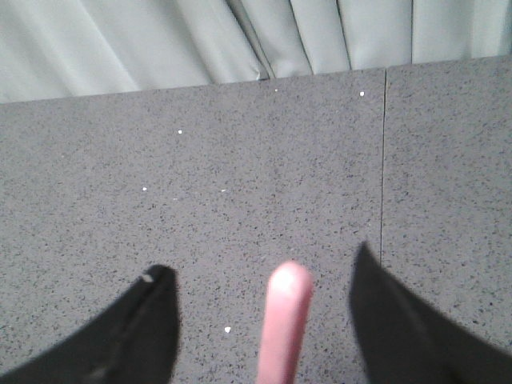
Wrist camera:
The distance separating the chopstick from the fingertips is 3.8 cm.
